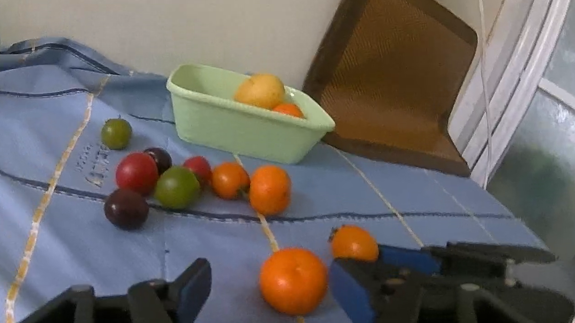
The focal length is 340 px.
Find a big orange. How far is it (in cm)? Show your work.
Location: (293, 277)
Opposite edges: (293, 248), (293, 315)
Span in the image = 315 - 248 = 67 px
Real span ~ 3.8 cm
Distance = focal length * real span / span in the image = 340 * 3.8 / 67 = 19.3 cm
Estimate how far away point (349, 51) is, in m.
0.501
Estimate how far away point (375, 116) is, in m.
0.579
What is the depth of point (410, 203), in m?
0.380
